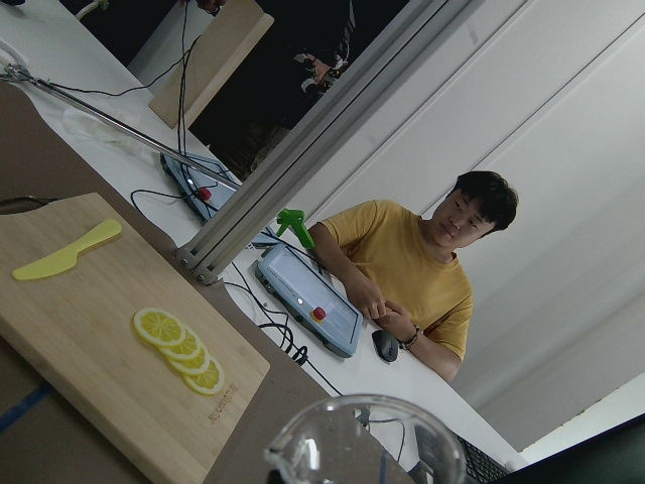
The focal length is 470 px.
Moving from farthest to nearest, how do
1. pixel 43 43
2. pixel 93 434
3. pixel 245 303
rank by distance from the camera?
1. pixel 43 43
2. pixel 245 303
3. pixel 93 434

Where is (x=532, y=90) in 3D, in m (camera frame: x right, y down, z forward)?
(1.020, -0.733, 2.273)

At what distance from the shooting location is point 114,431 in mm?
403

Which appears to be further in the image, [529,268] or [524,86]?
[529,268]

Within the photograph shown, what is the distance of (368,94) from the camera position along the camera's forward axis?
56.2 cm

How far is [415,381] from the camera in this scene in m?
1.26

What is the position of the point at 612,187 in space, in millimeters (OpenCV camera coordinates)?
(1457, -270, 2349)

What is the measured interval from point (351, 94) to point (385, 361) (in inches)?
32.34

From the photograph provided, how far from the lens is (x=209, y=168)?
42.98 inches

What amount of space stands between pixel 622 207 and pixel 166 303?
8.198ft

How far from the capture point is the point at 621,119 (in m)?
2.26

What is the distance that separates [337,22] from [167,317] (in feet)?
2.88

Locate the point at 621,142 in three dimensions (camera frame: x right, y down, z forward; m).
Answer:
(1.466, -0.482, 2.288)

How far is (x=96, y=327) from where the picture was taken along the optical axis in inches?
18.14

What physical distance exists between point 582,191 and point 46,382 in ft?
8.34

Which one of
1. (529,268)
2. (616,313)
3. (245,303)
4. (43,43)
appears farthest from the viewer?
(529,268)

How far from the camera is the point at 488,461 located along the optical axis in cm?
120.1

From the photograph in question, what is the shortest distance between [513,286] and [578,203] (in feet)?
1.80

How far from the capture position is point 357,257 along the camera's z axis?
1511 millimetres

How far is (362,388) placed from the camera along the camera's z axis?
1.01 metres

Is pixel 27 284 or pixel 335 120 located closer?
pixel 27 284

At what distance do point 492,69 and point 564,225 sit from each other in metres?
0.89

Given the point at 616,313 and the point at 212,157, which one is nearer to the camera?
the point at 212,157
